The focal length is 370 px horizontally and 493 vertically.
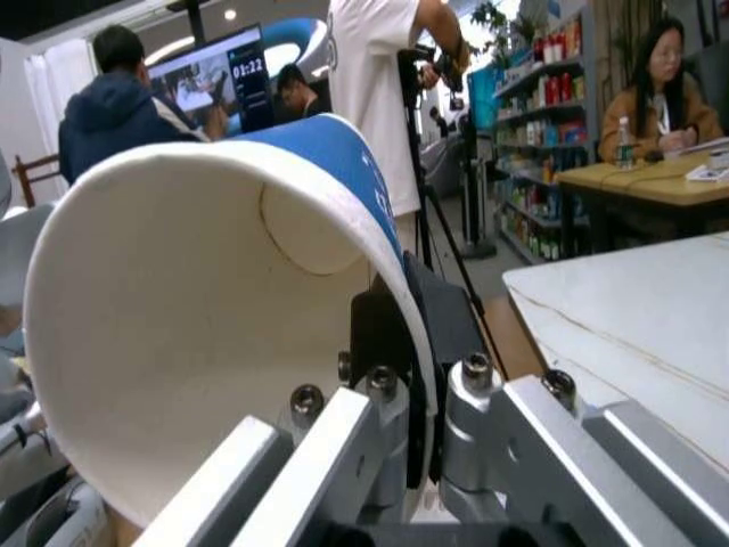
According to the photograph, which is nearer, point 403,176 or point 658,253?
point 658,253

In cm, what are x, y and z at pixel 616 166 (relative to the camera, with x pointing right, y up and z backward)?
(121.0, 38.4, -174.6)

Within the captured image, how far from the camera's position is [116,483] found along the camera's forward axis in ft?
0.440

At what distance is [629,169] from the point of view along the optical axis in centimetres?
160.8

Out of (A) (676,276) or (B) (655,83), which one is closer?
(A) (676,276)

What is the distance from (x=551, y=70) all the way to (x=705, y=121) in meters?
1.038

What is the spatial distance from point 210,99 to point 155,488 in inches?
88.35

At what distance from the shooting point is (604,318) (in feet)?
1.782

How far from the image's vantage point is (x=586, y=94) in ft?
8.257

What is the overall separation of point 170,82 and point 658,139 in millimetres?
2573

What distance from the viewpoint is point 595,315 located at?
55.8 centimetres

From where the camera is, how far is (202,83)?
2071 millimetres

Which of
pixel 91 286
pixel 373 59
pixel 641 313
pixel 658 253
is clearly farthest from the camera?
pixel 373 59

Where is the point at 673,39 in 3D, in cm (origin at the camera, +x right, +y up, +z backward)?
(146.4, 83.0, -172.8)

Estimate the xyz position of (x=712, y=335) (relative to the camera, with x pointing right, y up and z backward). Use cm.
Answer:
(42.9, -5.7, -44.9)

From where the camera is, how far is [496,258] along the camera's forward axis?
133.92 inches

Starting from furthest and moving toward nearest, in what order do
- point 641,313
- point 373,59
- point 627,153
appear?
point 627,153 > point 373,59 > point 641,313

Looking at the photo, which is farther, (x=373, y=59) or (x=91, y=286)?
(x=373, y=59)

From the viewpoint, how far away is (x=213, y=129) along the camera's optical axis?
2.103 metres

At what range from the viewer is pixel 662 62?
1755mm

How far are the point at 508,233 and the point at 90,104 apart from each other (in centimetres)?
345.4

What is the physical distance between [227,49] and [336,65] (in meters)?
1.156

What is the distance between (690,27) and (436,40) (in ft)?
8.990
